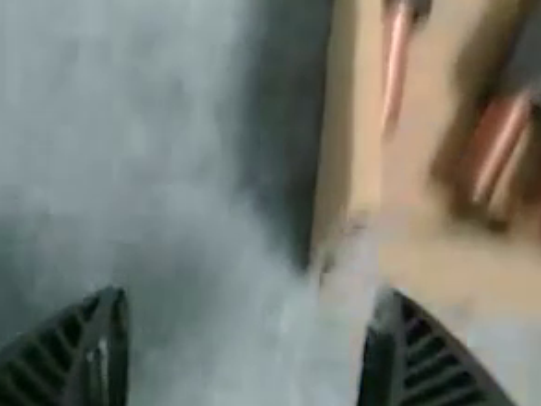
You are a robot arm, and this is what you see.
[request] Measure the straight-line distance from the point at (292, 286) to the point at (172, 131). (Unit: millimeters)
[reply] ~45 mm
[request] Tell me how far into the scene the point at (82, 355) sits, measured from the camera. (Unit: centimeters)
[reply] Its depth is about 11.1 cm.
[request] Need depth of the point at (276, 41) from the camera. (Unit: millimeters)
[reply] Around 207 mm.
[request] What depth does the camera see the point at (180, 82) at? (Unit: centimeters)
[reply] Approximately 19.7 cm.
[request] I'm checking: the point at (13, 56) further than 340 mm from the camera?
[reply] no
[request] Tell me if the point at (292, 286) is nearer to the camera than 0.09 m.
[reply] no
